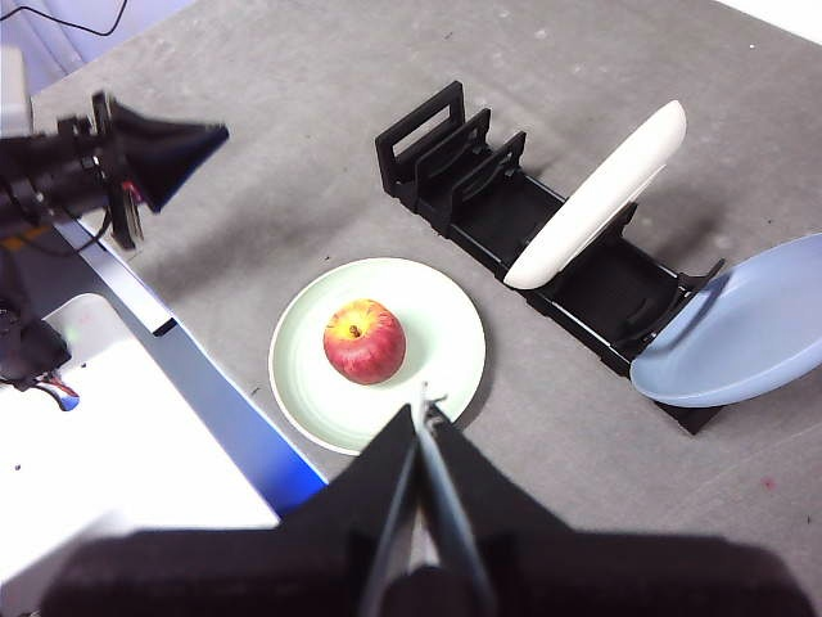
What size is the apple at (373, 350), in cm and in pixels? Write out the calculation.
Real span ≈ 7.3 cm
Opposite edges: (335, 312), (394, 372)
Apparent span = √((394 − 335)² + (372 − 312)²) = 84 px
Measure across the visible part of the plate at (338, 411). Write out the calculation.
Real span ≈ 20.0 cm
Opposite edges: (273, 386), (478, 315)
Apparent span = √((478 − 273)² + (386 − 315)²) = 217 px
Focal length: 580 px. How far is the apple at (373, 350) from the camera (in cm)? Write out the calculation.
Distance = focal length × real span / apparent span = 580 × 7.3 / 84 = 50.4 cm
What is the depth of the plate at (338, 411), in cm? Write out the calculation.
Distance = focal length × real span / apparent span = 580 × 20.0 / 217 = 53.5 cm
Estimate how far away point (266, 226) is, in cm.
64.3
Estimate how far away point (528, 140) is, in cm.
68.1
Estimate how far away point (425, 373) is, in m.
0.537
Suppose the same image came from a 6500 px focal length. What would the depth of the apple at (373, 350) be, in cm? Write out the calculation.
Distance = focal length × real span / apparent span = 6500 × 7.3 / 84 = 564.9 cm
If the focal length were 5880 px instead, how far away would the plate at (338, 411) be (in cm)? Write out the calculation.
Distance = focal length × real span / apparent span = 5880 × 20.0 / 217 = 541.9 cm
